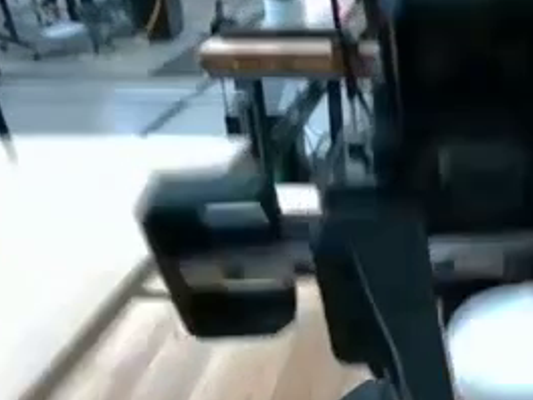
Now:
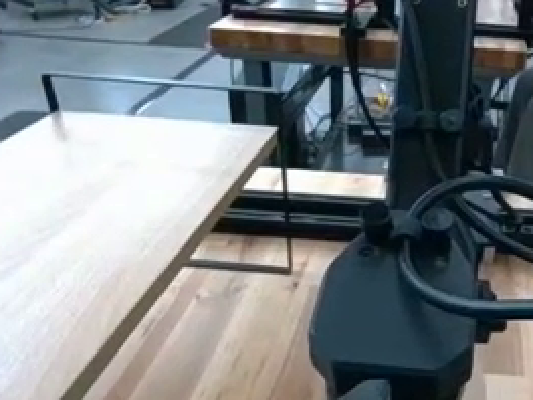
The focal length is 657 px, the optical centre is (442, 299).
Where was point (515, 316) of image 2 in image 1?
moved
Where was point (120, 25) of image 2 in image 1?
[119, 59]
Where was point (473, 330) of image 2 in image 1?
moved
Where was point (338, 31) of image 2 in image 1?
[329, 44]
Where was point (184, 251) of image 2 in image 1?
[132, 283]
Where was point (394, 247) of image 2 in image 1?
moved
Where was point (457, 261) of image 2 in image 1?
moved
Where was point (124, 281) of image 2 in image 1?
[52, 325]
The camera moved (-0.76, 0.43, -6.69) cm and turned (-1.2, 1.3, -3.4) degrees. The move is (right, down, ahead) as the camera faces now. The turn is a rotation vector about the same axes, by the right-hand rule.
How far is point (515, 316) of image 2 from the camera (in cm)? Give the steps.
Same point in image 1: it moved, so can't triangulate
Estimated depth ~ 23.7 cm
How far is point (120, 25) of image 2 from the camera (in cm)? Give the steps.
Same point in image 1: (119, 59)
Lens distortion: small
With the camera's turn undone = (119, 59) rotated by (1.2, -1.3, 3.4) degrees = (113, 21)
Parallax in x = 113 - 120 = -7 px, too small to triangulate
Estimated depth ~ 444.4 cm
